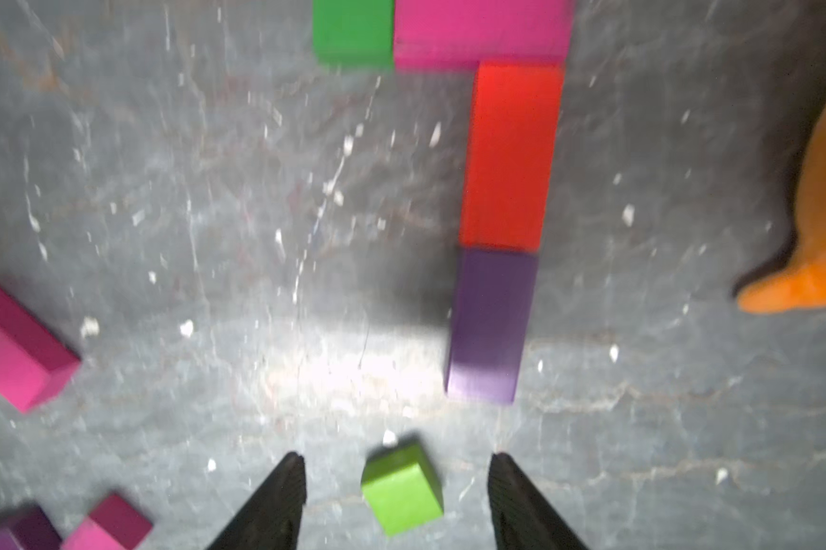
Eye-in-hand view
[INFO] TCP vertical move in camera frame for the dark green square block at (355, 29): Up
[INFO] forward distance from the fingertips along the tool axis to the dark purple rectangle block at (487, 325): 4.8 centimetres
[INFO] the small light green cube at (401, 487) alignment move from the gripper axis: Left: 0.2 centimetres; down: 5.9 centimetres
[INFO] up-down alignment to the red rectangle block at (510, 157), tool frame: Up: 7.4 centimetres
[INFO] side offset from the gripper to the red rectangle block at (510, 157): Right: 3.8 centimetres
